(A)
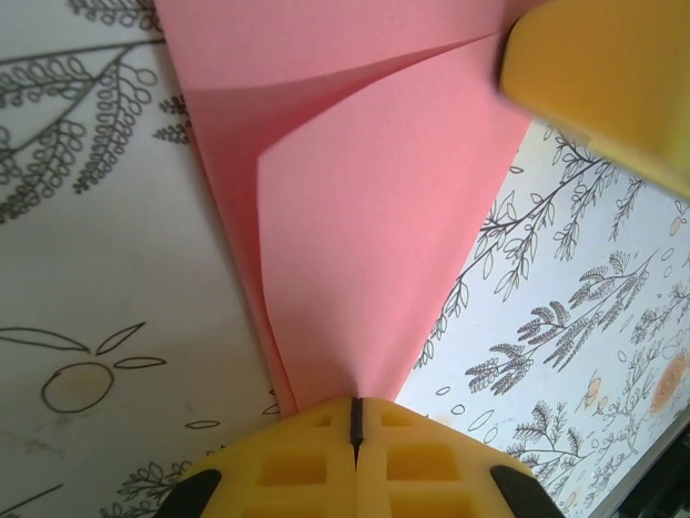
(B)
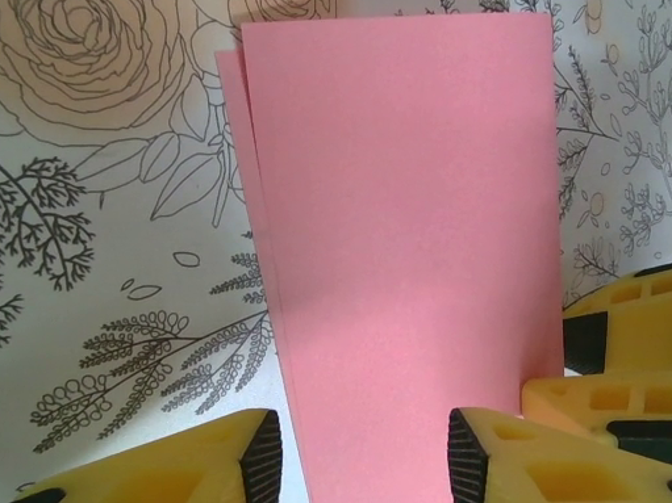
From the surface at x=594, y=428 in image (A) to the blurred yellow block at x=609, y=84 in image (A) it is 17.7 cm.
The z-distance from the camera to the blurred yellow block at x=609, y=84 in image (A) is 6.9 cm.
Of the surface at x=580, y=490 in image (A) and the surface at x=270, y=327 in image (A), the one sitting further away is the surface at x=580, y=490 in image (A).
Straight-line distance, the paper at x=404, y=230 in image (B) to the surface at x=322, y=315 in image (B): 3.0 cm.
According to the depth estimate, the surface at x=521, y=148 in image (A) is 10.1 cm from the camera.
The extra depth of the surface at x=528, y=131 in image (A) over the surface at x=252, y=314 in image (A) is 2.8 cm.
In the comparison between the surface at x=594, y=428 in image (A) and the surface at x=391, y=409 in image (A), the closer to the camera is the surface at x=391, y=409 in image (A).
